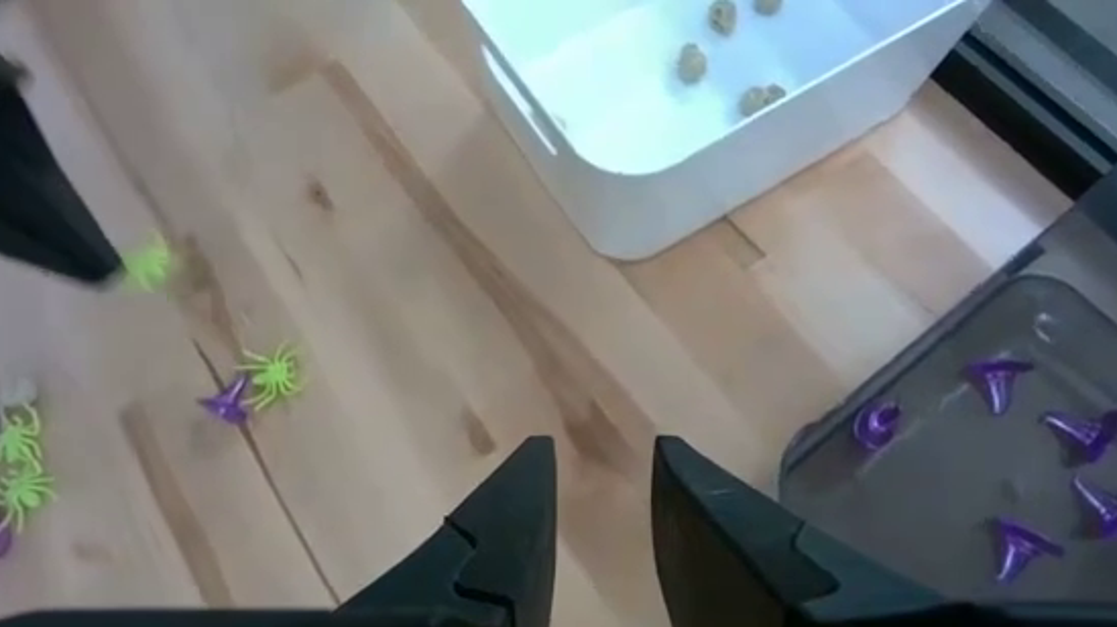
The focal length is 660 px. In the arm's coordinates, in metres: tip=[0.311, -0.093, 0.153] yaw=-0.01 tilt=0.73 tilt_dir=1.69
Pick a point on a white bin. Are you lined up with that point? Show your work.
White bin: at (591, 129)
Where the gripper would land if it went straight down: (626, 555)
Offset right in the picture ≈ -0.010 m
Offset up in the picture ≈ 0.194 m
Picture right, in the arm's axes = (cos(yaw), sin(yaw)) = (cos(-0.01), sin(-0.01)) = (1.000, -0.010)
Picture up, in the arm's axes = (-sin(yaw), cos(yaw)) = (0.010, 1.000)
Move = offset right × picture right + offset up × picture up = -0.010 × (1.000, -0.010) + 0.194 × (0.010, 1.000) = (-0.008, 0.194) m
Target = tip + move = (0.311, -0.093) + (-0.008, 0.194) = (0.303, 0.101) m
Distance to move = √((-0.008)² + 0.194²) = 0.194 m
Lined up (within 0.02 m)? 0.194 ≥ 0.02, so no
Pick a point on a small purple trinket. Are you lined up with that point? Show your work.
Small purple trinket: at (1026, 546)
Where the gripper would land if it went straight down: (626, 555)
Offset right in the picture ≈ 0.148 m
Offset up in the picture ≈ 0.001 m
Picture right, in the arm's axes = (cos(yaw), sin(yaw)) = (cos(-0.01), sin(-0.01)) = (1.000, -0.010)
Picture up, in the arm's axes = (-sin(yaw), cos(yaw)) = (0.010, 1.000)
Move = offset right × picture right + offset up × picture up = 0.148 × (1.000, -0.010) + 0.001 × (0.010, 1.000) = (0.148, 0.000) m
Target = tip + move = (0.311, -0.093) + (0.148, 0.000) = (0.459, -0.093) m
Distance to move = √(0.148² + 0.000²) = 0.148 m
Lined up (within 0.02 m)? 0.148 ≥ 0.02, so no
